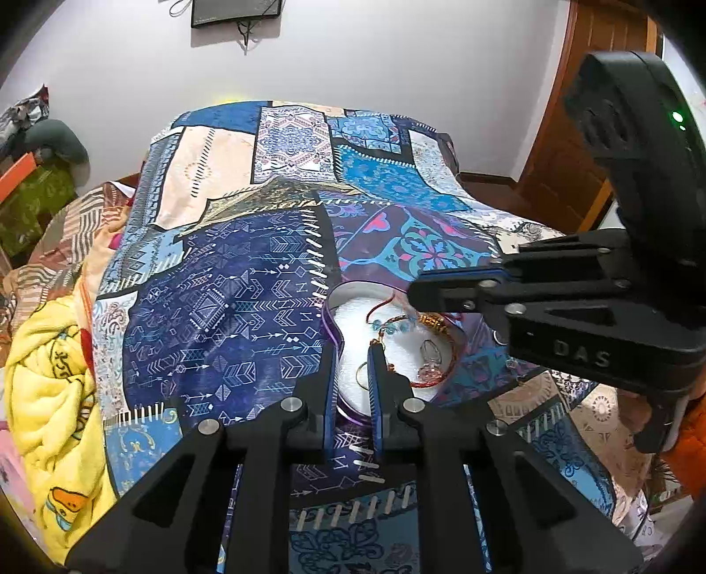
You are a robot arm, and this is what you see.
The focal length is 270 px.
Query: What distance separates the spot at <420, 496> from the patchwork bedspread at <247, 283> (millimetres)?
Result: Close to 187 millimetres.
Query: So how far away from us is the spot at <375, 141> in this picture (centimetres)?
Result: Roughly 61.4 centimetres.
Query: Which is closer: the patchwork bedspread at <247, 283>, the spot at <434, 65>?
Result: It looks like the patchwork bedspread at <247, 283> is nearer.
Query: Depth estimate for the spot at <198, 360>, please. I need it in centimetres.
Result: It's 16.2 centimetres away.
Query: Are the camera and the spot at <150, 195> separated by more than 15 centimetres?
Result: yes
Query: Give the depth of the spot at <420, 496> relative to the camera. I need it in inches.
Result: About 1.9 inches from the camera.
